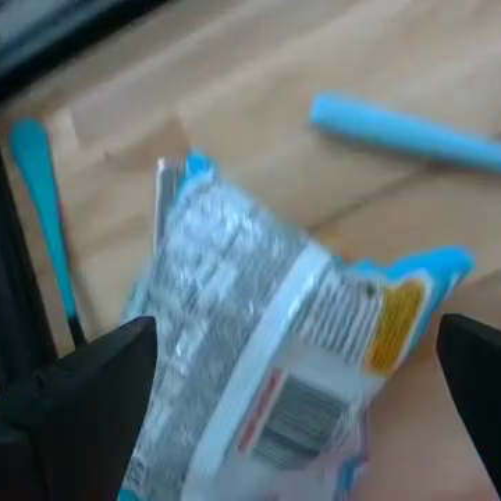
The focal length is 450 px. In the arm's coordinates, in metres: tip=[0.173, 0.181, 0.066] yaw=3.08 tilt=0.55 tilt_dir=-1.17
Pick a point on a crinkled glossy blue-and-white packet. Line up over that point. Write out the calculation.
Crinkled glossy blue-and-white packet: pixel (291, 326)
Where the gripper would land: (315, 330)
Offset right in the picture: about -0.007 m
Offset up in the picture: about 0.002 m
Picture right, in the arm's axes = (cos(yaw), sin(yaw)) = (cos(3.08), sin(3.08)) = (-0.998, 0.062)
Picture up, in the arm's axes = (-sin(yaw), cos(yaw)) = (-0.062, -0.998)
Move = offset right * picture right + offset up * picture up = -0.007 * (-0.998, 0.062) + 0.002 * (-0.062, -0.998) = (0.007, -0.002) m
New position = tip + move = (0.173, 0.181) + (0.007, -0.002) = (0.180, 0.179) m
Distance to move = sqrt(0.007^2 + (-0.002)^2) = 0.007 m
Lined up before the move (within 0.02 m)? 0.007 < 0.02, so yes
